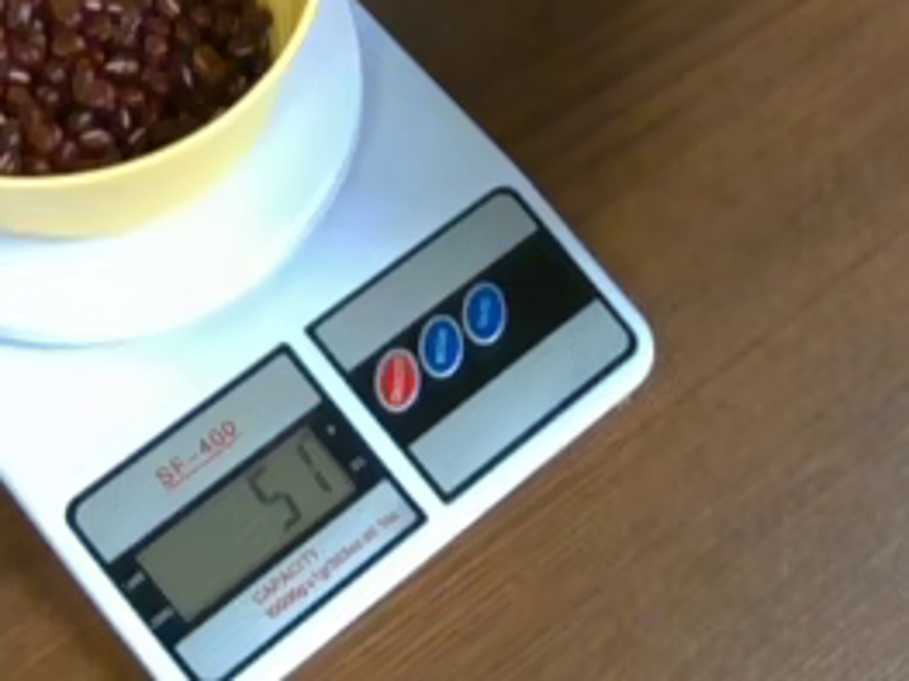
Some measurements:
**Question:** If a grasp were aimed at the exact centre of this view, on which side of the display would the gripper close, right or left?
**Answer:** Right

**Question:** Which side of the frame, left or right, is free of the display?
**Answer:** Right

